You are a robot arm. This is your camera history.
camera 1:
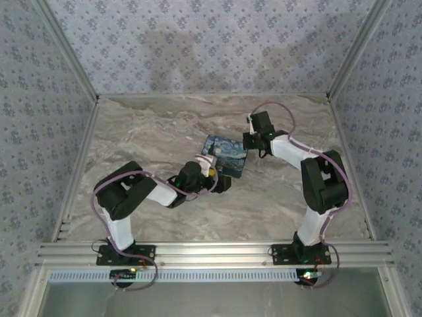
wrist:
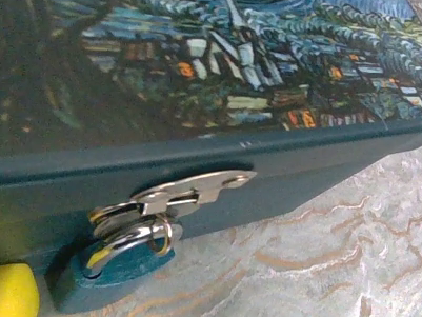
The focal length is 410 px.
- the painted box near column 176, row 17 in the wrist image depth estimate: 70 millimetres.
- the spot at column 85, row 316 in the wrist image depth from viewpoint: 111 millimetres.
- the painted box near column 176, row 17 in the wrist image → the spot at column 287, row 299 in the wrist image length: 108 millimetres.
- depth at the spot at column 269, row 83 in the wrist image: 73 millimetres.
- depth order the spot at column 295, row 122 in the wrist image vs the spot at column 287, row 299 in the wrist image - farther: The spot at column 287, row 299 in the wrist image.
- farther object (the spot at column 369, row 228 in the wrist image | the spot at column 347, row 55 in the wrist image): The spot at column 369, row 228 in the wrist image.
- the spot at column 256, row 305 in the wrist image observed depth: 137 millimetres.
